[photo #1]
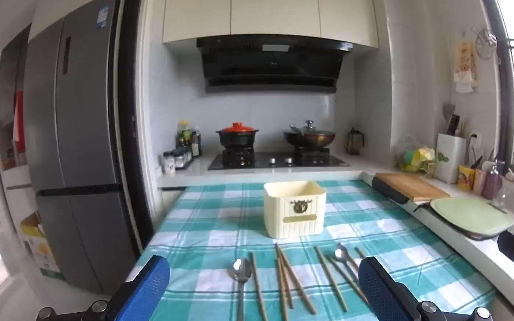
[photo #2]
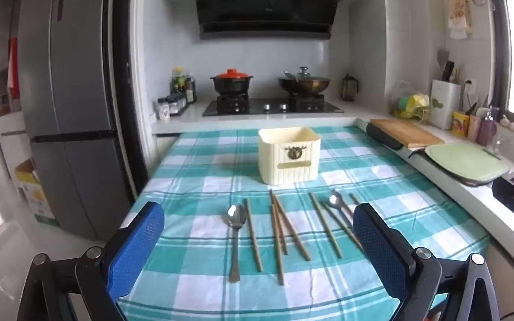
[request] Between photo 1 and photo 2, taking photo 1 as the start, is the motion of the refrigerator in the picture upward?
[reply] yes
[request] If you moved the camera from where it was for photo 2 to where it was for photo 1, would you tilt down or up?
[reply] up
